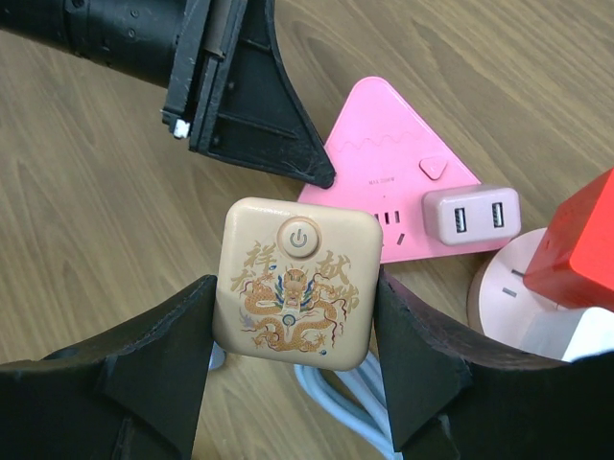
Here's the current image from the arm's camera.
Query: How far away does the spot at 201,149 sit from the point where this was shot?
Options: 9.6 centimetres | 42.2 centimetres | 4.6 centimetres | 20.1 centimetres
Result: 20.1 centimetres
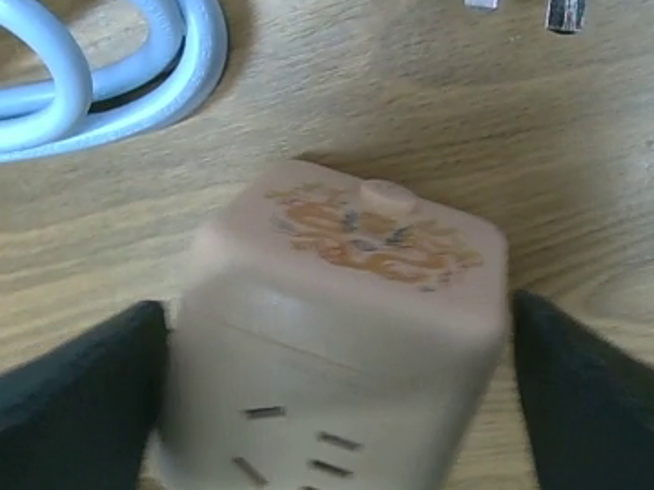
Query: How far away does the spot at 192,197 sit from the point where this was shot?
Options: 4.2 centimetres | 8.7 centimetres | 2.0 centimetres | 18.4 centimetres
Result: 18.4 centimetres
